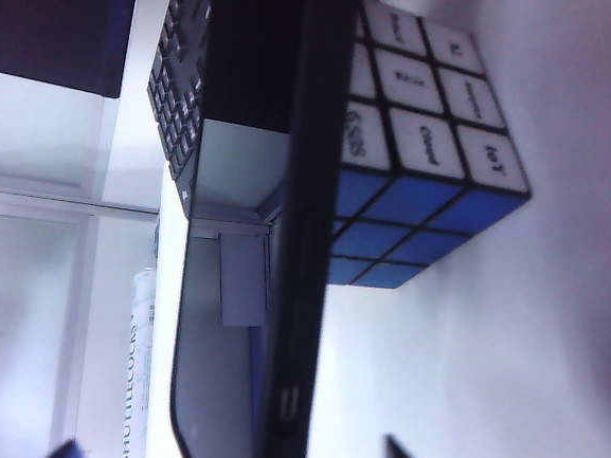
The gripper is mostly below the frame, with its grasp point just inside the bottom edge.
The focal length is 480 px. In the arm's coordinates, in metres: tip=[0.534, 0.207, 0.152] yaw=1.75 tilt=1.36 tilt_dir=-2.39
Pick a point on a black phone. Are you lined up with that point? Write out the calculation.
Black phone: pixel (293, 264)
Where the gripper would land, going straight down: (504, 451)
Error right in the image ~ 0.036 m (as if seen from straight overhead; perspective puts the point's pixel left of the landing spot)
Error up in the image ~ 0.024 m
Image right, in the arm's axes = (cos(yaw), sin(yaw)) = (cos(1.75), sin(1.75)) = (-0.178, 0.984)
Image up, in the arm's axes = (-sin(yaw), cos(yaw)) = (-0.984, -0.178)
Move = error right * image right + error up * image up = 0.036 * (-0.178, 0.984) + 0.024 * (-0.984, -0.178) = (-0.030, 0.031) m
Goal = tip + move = (0.534, 0.207) + (-0.030, 0.031) = (0.504, 0.238) m
Distance to move = sqrt((-0.030)**2 + 0.031**2) = 0.043 m
Lined up (within 0.02 m)? 0.043 >= 0.02, so no
